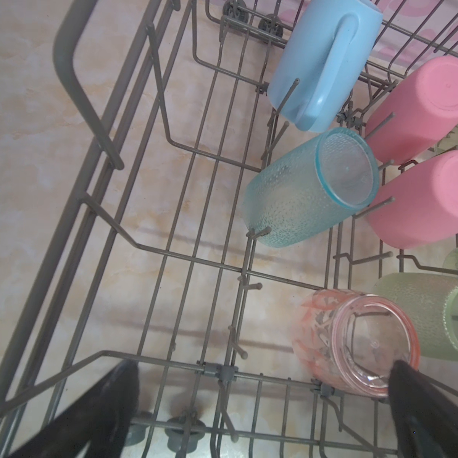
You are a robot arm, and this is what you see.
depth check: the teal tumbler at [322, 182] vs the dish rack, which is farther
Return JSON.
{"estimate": "dish rack"}
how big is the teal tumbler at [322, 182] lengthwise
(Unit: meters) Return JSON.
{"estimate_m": 0.126}
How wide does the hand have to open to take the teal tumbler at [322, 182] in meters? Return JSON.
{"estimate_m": 0.064}
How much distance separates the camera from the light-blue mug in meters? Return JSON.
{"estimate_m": 0.218}
